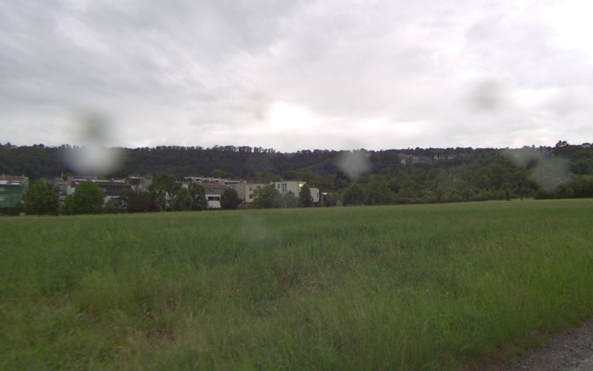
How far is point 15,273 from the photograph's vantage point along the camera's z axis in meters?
5.78

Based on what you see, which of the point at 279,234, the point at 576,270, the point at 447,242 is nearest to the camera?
the point at 576,270

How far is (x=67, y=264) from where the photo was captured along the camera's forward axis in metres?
5.63

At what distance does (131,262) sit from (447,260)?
16.6 feet

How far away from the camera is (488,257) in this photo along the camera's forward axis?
7.44 metres

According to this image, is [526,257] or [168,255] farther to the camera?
[168,255]

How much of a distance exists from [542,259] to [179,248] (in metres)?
6.43

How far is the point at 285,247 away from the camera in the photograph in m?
8.00

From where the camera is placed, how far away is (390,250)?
336 inches

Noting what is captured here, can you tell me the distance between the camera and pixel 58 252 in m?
7.60

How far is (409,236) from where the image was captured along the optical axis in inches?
377

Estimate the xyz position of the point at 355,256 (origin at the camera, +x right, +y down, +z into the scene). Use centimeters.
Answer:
(107, 124, 778)

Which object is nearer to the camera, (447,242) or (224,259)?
(224,259)

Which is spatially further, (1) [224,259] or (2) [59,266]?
(1) [224,259]

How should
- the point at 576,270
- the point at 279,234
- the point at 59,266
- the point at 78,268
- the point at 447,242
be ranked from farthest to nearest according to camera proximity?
the point at 279,234, the point at 447,242, the point at 576,270, the point at 78,268, the point at 59,266

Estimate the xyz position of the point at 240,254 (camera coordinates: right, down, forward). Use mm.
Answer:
(-1049, 1254, 8196)

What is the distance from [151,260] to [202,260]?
0.79 meters

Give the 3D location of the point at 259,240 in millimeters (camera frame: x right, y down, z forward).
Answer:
(-765, 1102, 8991)

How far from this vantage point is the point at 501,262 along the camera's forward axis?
280 inches

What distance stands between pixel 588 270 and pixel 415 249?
2.75 meters

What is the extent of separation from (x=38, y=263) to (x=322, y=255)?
437 centimetres

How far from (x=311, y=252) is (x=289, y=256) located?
29.6 inches

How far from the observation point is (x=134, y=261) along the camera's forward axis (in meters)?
6.66
